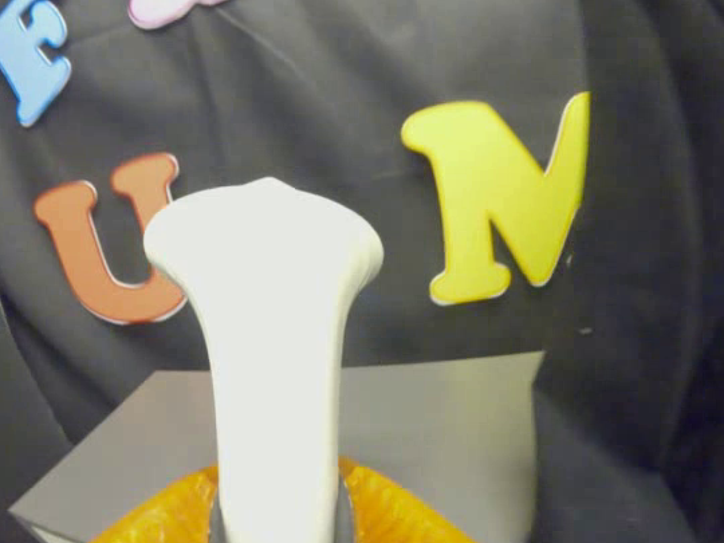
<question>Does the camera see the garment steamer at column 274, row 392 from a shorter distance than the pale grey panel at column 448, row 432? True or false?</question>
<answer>true</answer>
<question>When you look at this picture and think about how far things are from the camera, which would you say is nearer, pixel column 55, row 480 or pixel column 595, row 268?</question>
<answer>pixel column 595, row 268</answer>
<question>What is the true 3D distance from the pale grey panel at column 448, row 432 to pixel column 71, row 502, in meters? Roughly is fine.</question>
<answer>0.33 m</answer>
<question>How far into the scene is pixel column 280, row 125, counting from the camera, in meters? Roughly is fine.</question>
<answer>0.55 m</answer>
